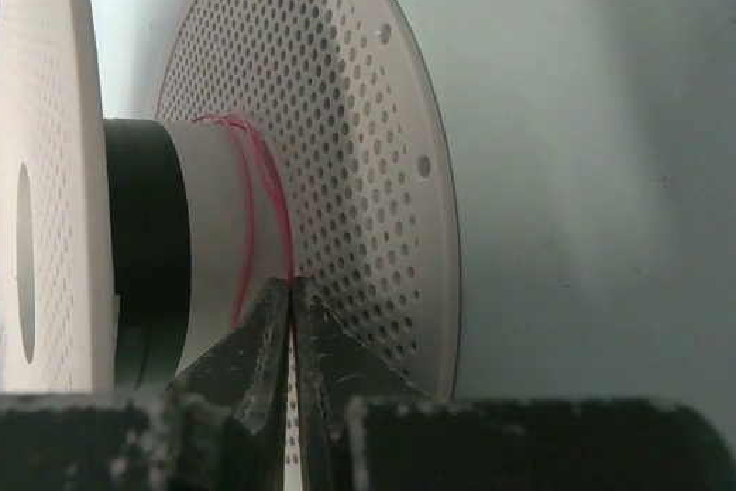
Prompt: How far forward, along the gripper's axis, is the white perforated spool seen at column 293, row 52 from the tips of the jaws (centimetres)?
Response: 5.7 cm.

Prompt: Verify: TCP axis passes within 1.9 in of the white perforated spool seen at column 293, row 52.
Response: Yep.

